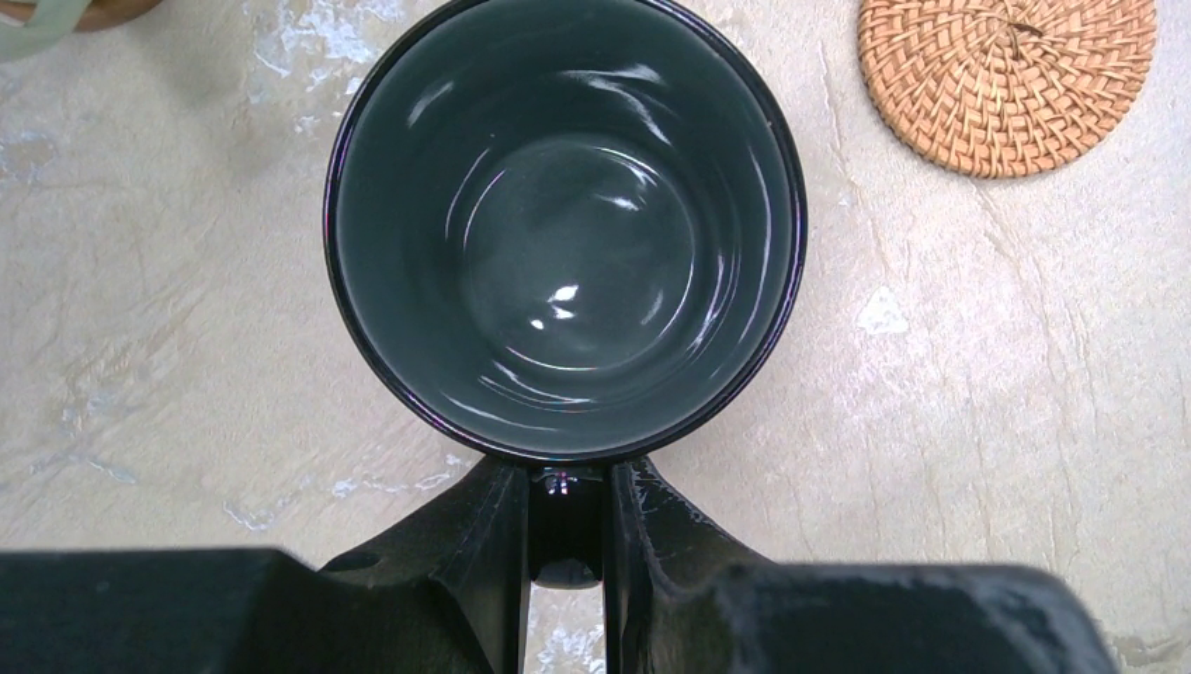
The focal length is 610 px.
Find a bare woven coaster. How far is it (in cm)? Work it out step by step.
Position in the image: (1007, 79)
Endpoints: (868, 89), (1141, 89)
Size in pixels = 1141 - 868 = 273 px
True size ≈ 9.3 cm
Distance = focal length × true size / size in pixels = 610 × 9.3 / 273 = 20.8 cm
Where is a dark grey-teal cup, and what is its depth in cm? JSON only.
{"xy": [561, 226], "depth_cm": 14.6}
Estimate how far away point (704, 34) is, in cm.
11.2
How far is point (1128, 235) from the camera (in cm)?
21.0
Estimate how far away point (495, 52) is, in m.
0.12
